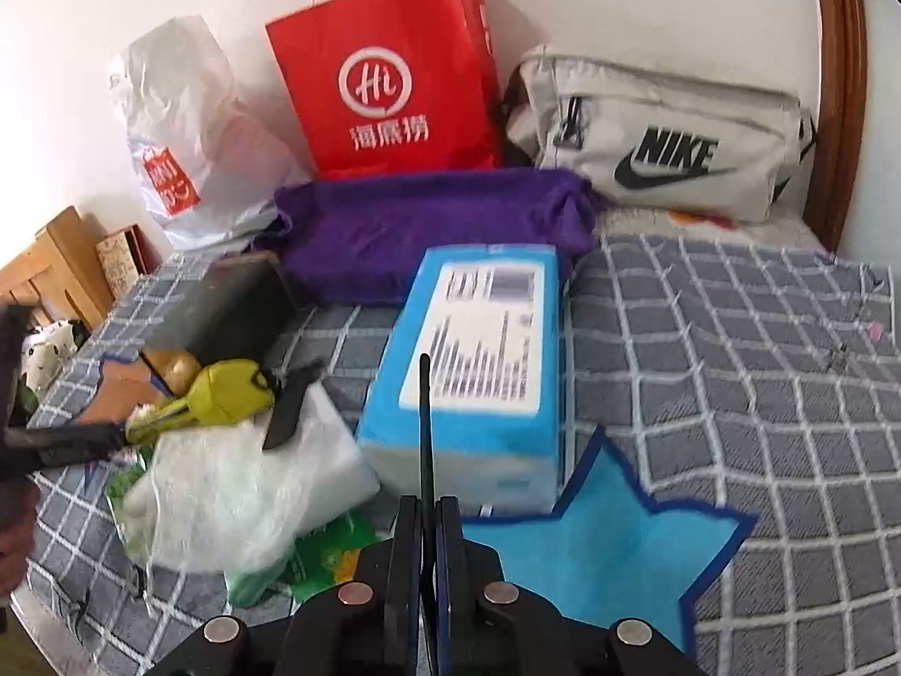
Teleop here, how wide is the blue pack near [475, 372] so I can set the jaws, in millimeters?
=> That'd be about 92 millimeters.
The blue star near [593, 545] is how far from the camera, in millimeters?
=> 186 millimeters or so.
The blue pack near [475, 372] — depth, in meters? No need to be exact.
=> I'd estimate 0.20 meters.
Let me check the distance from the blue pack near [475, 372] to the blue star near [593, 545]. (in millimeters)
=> Around 101 millimeters, point to point.
